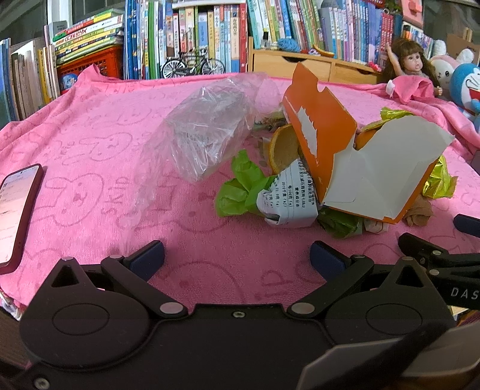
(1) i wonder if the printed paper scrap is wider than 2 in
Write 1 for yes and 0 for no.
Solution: 0
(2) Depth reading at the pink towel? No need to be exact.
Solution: The depth is 8 in.
